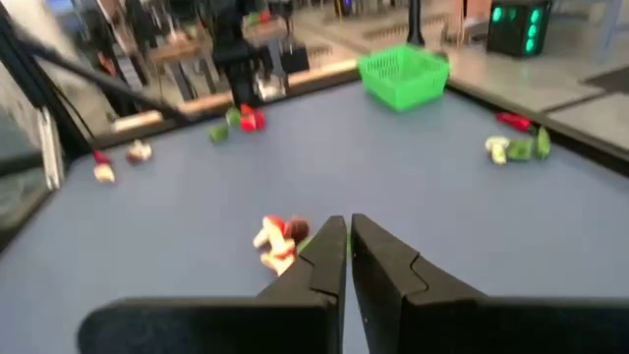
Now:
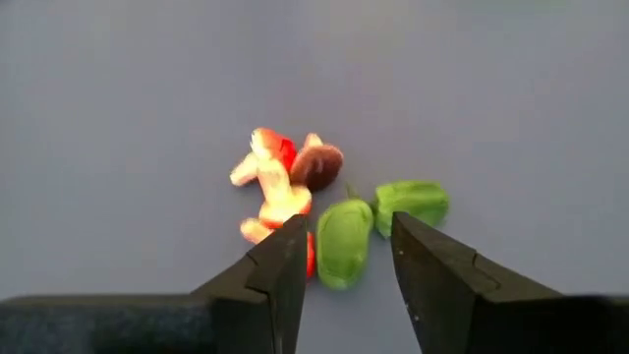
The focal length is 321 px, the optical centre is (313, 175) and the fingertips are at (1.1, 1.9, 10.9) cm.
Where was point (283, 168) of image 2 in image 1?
[280, 231]
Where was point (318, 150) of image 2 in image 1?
[296, 221]
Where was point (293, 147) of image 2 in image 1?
[284, 222]
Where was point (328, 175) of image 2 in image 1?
[302, 234]
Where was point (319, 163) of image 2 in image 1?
[297, 227]
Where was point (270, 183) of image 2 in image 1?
[274, 238]
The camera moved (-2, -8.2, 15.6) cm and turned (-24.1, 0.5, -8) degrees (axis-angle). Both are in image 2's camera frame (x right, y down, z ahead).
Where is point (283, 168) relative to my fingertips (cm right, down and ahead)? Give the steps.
Match in image 1: (280, 231)
Lens distortion: small
With the camera's turn undone = (280, 231) rotated by (24.1, -0.5, 8) degrees = (279, 89)
Shift in y = 89 - 168 = -79 px
Pixels from centre = 89 - 175 = -86 px
Depth = (focal length × move down - pixels from centre × move ahead) / shift = (321 × (-8.2) - (-86) × 15.6) / (-79) = (-2632.2 - (-1341.6)) / (-79) = -1290.6 / (-79) = 16.3 cm
Right of the camera = (x - centre x) × depth / focal length = (283 - 313) × 16.3 / 321 = -1.5 cm
Down from the camera = (y - centre y) × depth / focal length = (168 - 175) × 16.3 / 321 = -0.4 cm
Offset = (right, down, depth) - fingertips = (-1.5, -0.4, 16.3) - (1.1, 1.9, 10.9) = (-2.6, -2.3, 5.4) cm
Is that point where the fingertips would close? no
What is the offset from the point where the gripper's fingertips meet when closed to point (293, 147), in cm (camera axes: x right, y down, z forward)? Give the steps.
Match in image 1: (284, 222)
Lens distortion: small
With the camera's turn undone = (284, 222) rotated by (24.1, -0.5, 8) degrees = (283, 80)
Shift in y = 80 - 147 = -67 px
Pixels from centre = 80 - 175 = -95 px
Depth = (focal length × move down - pixels from centre × move ahead) / shift = (321 × (-8.2) - (-95) × 15.6) / (-67) = (-2632.2 - (-1482)) / (-67) = -1150.2 / (-67) = 17.2 cm
Right of the camera = (x - centre x) × depth / focal length = (293 - 313) × 17.2 / 321 = -1.1 cm
Down from the camera = (y - centre y) × depth / focal length = (147 - 175) × 17.2 / 321 = -1.5 cm
Offset = (right, down, depth) - fingertips = (-1.1, -1.5, 17.2) - (1.1, 1.9, 10.9) = (-2.2, -3.4, 6.3) cm
Is that point where the fingertips would close? no
